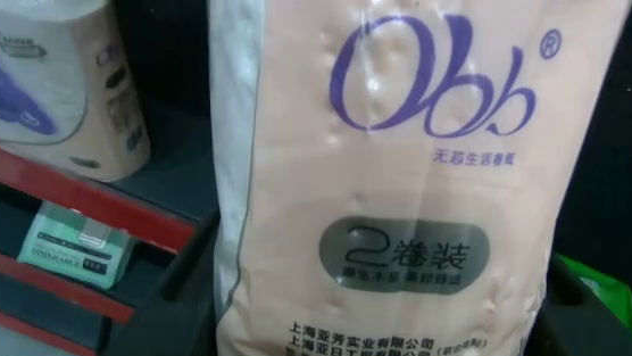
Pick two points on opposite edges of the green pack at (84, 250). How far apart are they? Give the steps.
Actual size ≈ 17.8 cm
Edges: (29, 230), (125, 266)
Apparent size = √((125 - 29)² + (266 - 230)²) = 103 px
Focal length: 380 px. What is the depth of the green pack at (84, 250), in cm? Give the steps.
Depth = focal length × actual size / apparent size = 380 × 17.8 / 103 = 65.7 cm
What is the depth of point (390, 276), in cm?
7.1
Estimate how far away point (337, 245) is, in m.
0.070
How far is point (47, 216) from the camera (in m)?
0.689
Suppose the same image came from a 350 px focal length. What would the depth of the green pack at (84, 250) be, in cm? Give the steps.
Depth = focal length × actual size / apparent size = 350 × 17.8 / 103 = 60.5 cm
